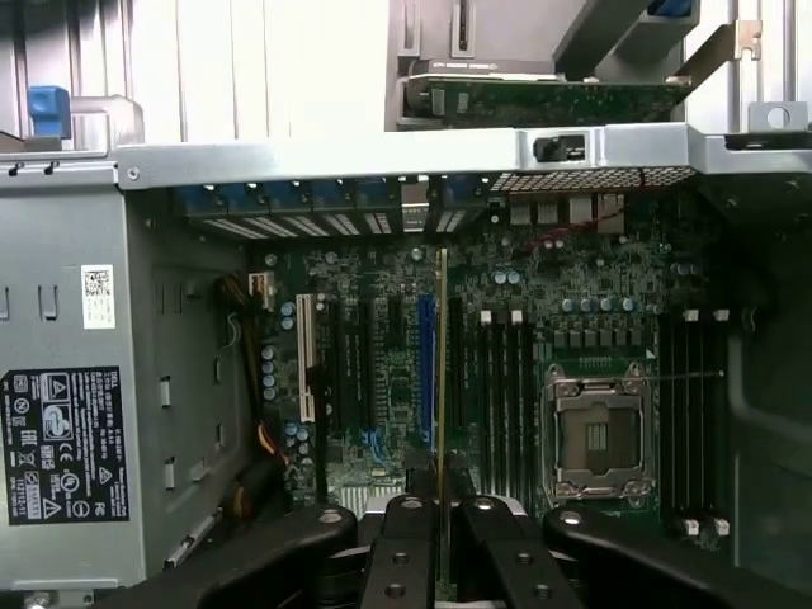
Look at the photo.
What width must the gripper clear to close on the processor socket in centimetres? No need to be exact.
7 centimeters
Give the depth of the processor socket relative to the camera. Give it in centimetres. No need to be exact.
34 centimeters
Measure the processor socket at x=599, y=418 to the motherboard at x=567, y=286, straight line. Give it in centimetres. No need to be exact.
9 centimeters
